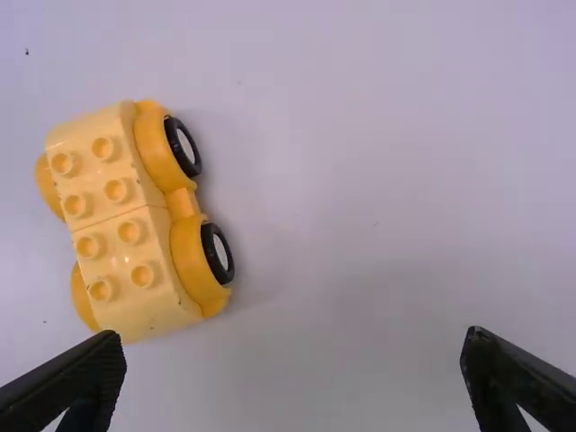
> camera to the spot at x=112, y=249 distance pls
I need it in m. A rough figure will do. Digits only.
0.12
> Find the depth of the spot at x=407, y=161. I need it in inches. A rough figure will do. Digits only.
6
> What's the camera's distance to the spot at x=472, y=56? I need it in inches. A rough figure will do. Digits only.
6
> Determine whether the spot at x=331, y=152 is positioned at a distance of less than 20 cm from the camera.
Yes.
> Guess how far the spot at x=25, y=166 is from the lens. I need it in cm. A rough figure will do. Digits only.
17
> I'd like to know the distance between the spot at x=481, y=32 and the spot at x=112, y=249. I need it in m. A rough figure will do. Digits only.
0.18
